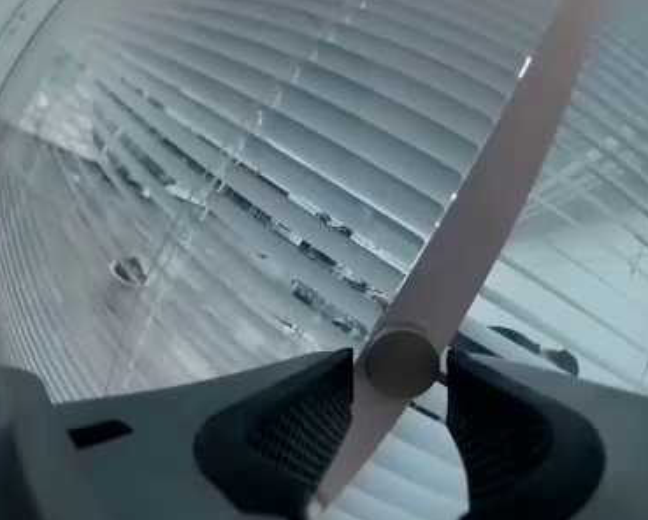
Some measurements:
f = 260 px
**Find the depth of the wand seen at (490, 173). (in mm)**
About 100 millimetres

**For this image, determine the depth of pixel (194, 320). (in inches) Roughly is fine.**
About 7 inches

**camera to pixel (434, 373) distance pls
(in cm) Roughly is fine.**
About 10 centimetres

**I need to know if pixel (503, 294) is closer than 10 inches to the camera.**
Yes

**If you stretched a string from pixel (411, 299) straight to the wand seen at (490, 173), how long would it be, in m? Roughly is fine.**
About 0.07 metres

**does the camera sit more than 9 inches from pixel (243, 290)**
No

